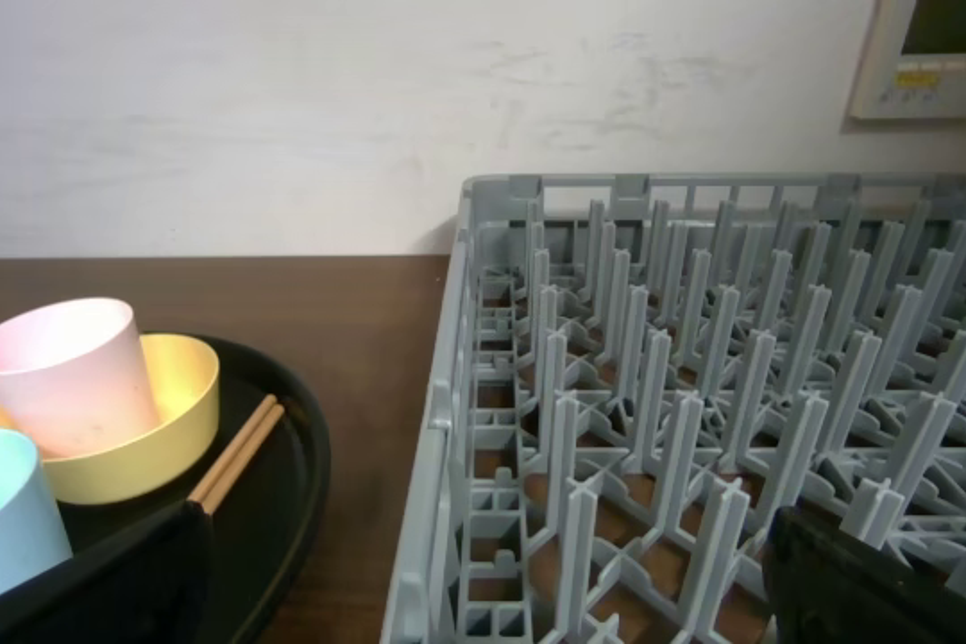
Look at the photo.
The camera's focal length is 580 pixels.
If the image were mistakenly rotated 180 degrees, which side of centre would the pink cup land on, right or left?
Right

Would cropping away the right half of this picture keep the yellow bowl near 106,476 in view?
Yes

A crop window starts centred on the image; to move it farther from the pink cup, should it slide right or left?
Right

